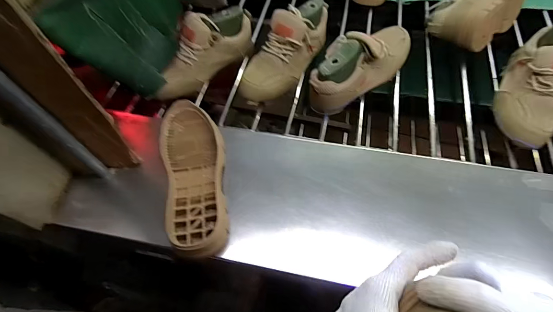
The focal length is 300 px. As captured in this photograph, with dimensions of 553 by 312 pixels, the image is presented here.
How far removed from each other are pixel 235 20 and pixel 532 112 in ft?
1.98

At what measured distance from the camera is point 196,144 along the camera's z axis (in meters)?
0.56

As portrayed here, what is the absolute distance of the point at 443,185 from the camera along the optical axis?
0.49 metres

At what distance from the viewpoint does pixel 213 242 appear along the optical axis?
0.44 metres

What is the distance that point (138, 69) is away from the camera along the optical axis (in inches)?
23.30

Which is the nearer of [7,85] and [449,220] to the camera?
[7,85]

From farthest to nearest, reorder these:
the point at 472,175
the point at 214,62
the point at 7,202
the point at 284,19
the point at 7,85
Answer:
the point at 214,62 → the point at 284,19 → the point at 472,175 → the point at 7,202 → the point at 7,85

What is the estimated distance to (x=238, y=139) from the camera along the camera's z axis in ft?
1.80

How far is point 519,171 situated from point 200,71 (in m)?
0.63

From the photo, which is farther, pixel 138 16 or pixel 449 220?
pixel 138 16

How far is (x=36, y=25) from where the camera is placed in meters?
0.43

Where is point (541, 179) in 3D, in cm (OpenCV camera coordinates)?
(42.8, 3.8, 49.0)

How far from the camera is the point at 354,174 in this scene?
1.684 ft

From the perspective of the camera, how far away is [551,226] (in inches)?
18.05

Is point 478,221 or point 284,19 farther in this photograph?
point 284,19

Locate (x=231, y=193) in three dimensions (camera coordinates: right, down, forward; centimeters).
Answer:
(-7.5, 6.3, 51.0)

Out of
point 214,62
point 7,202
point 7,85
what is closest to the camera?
point 7,85

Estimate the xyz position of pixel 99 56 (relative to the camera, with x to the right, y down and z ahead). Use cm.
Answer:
(-30.9, -17.4, 53.0)

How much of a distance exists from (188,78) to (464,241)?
0.59 m

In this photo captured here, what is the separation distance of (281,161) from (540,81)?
1.608 ft

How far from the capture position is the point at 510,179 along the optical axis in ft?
1.61

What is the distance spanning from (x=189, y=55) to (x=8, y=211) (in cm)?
40.4

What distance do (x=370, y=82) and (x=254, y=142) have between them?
273mm
